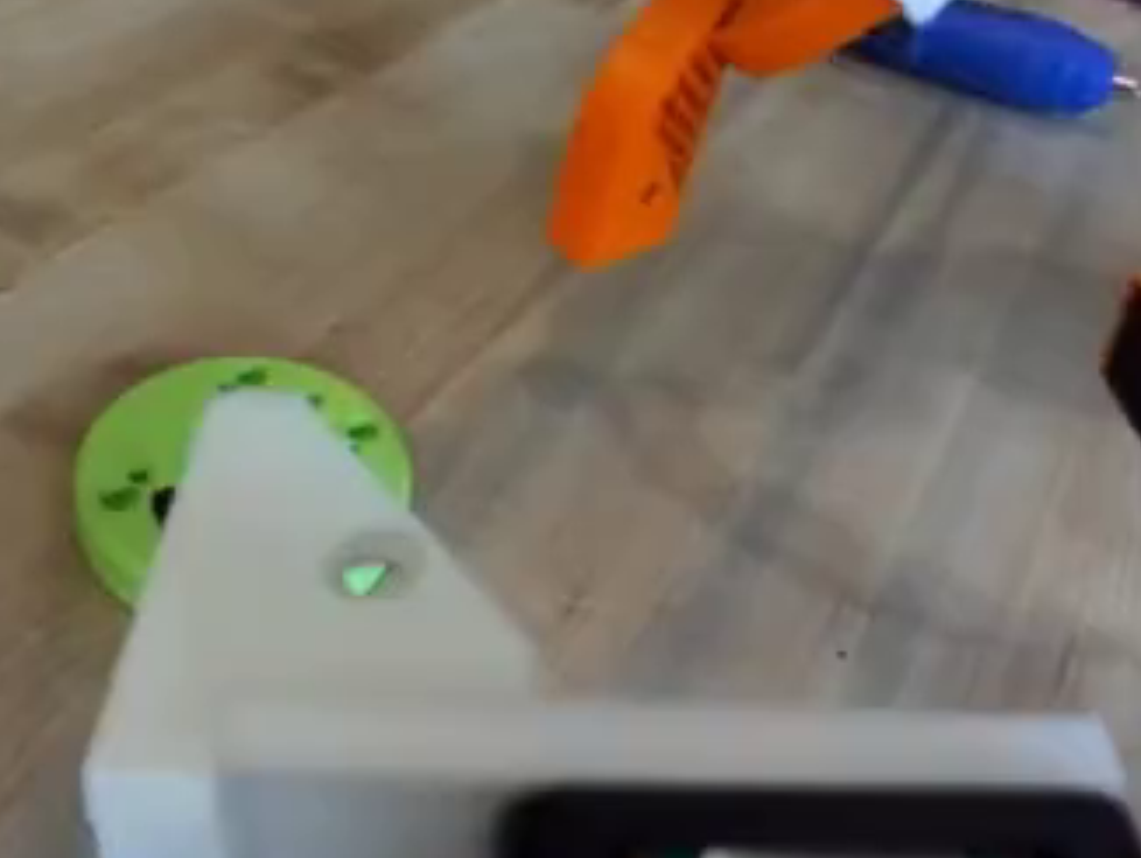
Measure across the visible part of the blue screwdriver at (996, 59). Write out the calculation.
True span ≈ 4.6 cm
Endpoints: (987, 96), (1009, 8)
Span in pixels = √((1009 - 987)² + (96 - 8)²) = 91 px
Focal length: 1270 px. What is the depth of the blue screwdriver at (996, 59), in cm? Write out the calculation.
Depth = focal length · true span / span in pixels = 1270 · 4.6 / 91 = 64.2 cm
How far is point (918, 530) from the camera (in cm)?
41.2
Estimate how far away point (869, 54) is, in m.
0.687
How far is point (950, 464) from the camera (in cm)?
44.1
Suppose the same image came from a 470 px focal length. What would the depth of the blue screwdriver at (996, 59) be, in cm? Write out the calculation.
Depth = focal length · true span / span in pixels = 470 · 4.6 / 91 = 23.8 cm
